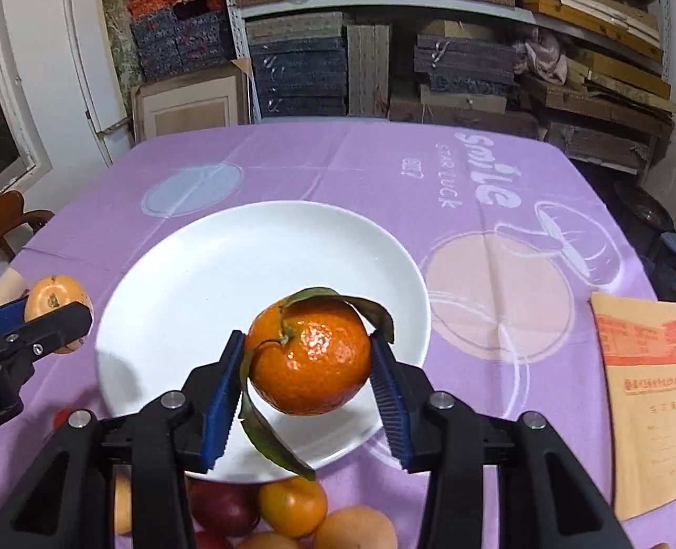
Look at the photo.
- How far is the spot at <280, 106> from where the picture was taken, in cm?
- Around 122.4 cm.
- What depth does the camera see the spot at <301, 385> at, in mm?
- The depth is 96 mm.
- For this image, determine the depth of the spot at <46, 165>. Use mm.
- Approximately 875 mm.
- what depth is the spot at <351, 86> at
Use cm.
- Close to 113.0 cm.
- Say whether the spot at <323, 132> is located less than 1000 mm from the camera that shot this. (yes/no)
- yes
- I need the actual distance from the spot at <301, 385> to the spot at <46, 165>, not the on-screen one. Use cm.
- My estimate is 151.1 cm.
